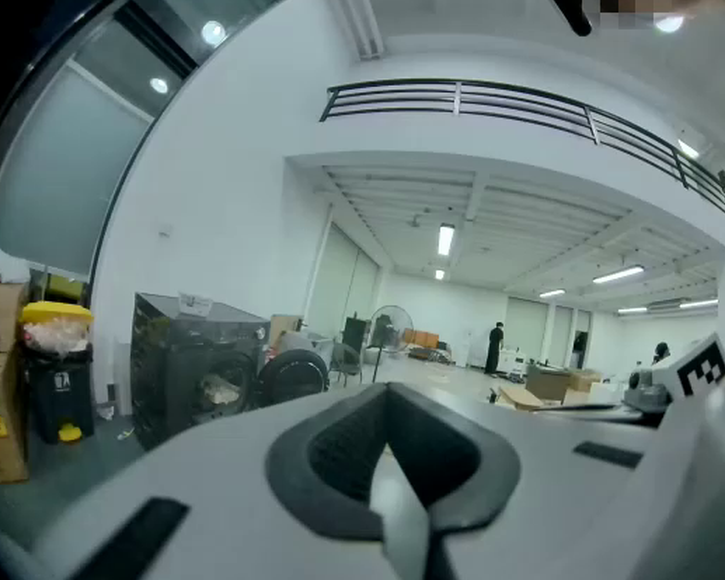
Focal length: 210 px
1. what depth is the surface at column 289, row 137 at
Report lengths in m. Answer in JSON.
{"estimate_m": 1.91}
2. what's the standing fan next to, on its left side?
a chair
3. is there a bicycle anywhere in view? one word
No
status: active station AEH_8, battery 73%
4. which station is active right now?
AEH_8
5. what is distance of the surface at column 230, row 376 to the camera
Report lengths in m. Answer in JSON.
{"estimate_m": 1.12}
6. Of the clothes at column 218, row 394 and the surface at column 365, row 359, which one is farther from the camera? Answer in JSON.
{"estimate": "surface at column 365, row 359"}
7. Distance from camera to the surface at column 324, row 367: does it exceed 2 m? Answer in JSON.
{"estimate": false}
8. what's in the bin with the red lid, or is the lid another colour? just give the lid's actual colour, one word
Yellow
